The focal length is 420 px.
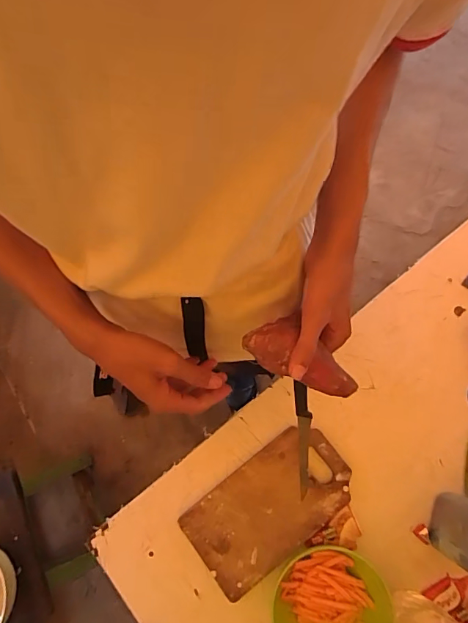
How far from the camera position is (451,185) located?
1506 millimetres

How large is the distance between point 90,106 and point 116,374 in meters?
0.262

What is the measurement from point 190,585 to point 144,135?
61.1 cm

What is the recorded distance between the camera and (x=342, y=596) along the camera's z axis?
0.564 meters

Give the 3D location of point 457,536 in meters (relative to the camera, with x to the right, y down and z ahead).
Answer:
(0.284, 0.286, 0.536)

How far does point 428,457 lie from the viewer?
64.3cm

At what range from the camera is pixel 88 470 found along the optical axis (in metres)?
1.265

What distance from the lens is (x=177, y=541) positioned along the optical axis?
2.036ft

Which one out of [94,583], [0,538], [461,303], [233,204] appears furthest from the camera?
[94,583]

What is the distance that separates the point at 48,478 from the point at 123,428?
0.288m

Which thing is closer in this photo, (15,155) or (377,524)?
(15,155)

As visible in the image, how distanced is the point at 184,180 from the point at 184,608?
1.956 ft

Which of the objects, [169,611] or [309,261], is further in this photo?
[169,611]

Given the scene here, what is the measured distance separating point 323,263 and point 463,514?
0.391 meters

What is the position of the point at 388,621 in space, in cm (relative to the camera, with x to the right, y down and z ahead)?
(19.3, 38.8, 52.5)

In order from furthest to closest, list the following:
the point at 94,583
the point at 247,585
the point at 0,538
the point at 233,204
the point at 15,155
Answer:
the point at 94,583 → the point at 0,538 → the point at 247,585 → the point at 233,204 → the point at 15,155

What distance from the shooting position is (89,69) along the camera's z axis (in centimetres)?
20.6

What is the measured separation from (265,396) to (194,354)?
20.1 centimetres

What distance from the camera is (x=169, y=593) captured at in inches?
23.56

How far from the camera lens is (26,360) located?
143.1cm

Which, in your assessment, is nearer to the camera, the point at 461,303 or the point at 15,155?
the point at 15,155

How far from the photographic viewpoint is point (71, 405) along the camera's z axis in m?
1.345

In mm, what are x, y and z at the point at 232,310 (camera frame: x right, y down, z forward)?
(-2, -1, 460)
